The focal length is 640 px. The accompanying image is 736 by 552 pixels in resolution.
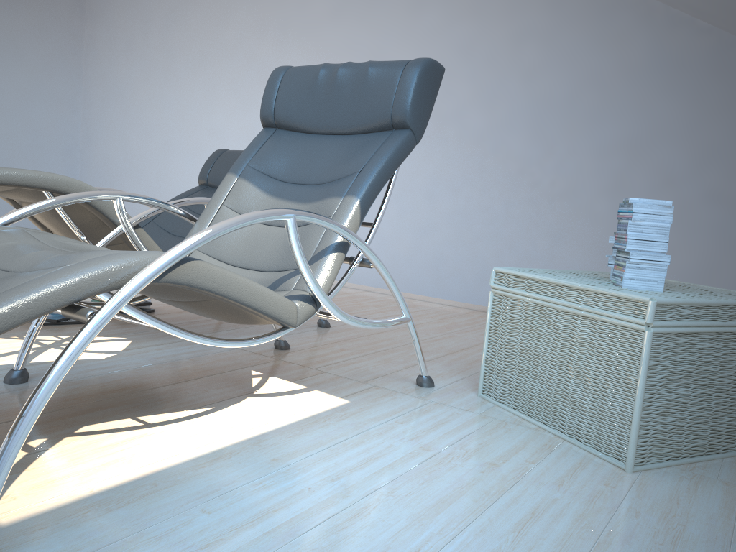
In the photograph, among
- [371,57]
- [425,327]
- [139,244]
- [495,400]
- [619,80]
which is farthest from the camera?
[371,57]

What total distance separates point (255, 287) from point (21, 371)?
1021 mm

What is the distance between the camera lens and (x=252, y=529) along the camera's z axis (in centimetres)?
134

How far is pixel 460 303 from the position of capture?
15.8 ft

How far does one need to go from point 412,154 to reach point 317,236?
3.06 meters

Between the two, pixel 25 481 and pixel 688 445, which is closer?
pixel 25 481

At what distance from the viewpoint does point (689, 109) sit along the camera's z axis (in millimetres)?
3916

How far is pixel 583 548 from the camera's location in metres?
1.39

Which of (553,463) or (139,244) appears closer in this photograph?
(553,463)

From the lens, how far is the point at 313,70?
253cm

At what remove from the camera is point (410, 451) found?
1.86 meters

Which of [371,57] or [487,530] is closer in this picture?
[487,530]

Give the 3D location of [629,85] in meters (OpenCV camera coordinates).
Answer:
(1.68, -1.22, 4.10)

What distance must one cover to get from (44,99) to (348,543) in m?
7.09

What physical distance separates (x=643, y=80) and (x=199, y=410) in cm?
348

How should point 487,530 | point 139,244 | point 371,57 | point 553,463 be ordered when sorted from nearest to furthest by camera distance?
point 487,530 → point 553,463 → point 139,244 → point 371,57

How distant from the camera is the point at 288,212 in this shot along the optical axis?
67.4 inches

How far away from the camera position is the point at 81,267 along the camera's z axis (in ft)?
4.29

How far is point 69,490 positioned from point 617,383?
4.92 ft

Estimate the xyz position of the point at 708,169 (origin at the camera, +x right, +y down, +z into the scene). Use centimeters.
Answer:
(207, -65, 387)

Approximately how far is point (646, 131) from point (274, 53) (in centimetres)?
327

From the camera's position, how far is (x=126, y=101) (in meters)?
6.89

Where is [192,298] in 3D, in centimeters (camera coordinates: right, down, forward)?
(-48, 6, 173)
